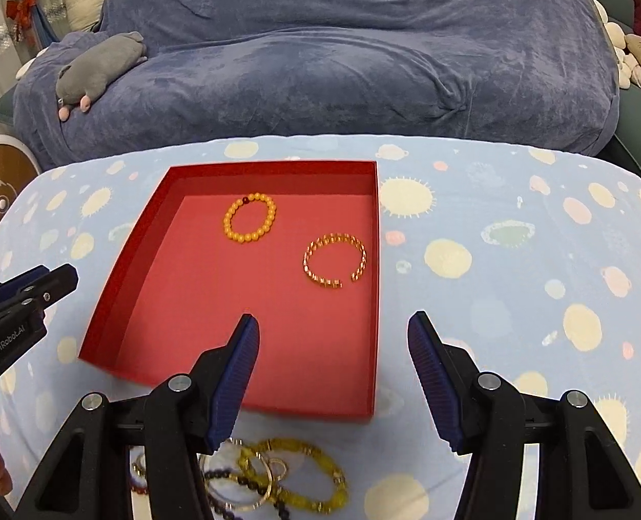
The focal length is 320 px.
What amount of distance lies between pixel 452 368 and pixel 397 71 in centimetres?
83.3

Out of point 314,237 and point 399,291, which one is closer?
point 399,291

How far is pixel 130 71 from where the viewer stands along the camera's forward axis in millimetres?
911

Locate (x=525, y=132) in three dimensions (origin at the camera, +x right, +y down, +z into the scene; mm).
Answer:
(600, -369, 736)

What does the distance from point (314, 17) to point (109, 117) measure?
2.582 feet

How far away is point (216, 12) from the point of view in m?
0.92

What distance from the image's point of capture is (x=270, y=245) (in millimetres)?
317

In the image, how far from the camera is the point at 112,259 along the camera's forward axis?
33.0 cm

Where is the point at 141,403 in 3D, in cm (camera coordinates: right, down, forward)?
(-4.9, 4.0, 7.1)

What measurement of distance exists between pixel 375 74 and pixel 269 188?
573 mm

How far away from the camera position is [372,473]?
0.19 metres

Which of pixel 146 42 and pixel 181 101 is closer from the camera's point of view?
pixel 181 101

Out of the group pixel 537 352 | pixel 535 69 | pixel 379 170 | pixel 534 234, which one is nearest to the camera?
pixel 537 352

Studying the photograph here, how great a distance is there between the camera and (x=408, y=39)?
2.637ft

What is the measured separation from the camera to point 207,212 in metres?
0.35

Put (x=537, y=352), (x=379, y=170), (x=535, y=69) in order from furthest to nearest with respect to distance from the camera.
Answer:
(x=535, y=69)
(x=379, y=170)
(x=537, y=352)

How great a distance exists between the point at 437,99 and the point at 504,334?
27.87 inches

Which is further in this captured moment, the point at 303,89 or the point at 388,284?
the point at 303,89

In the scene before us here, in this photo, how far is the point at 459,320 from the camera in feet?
0.83

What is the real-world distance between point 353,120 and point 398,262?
2.041 ft

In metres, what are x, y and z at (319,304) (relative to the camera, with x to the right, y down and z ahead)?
(-0.001, 0.039, 0.275)

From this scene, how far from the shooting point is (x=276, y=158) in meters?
0.41

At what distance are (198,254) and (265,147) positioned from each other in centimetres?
19.3
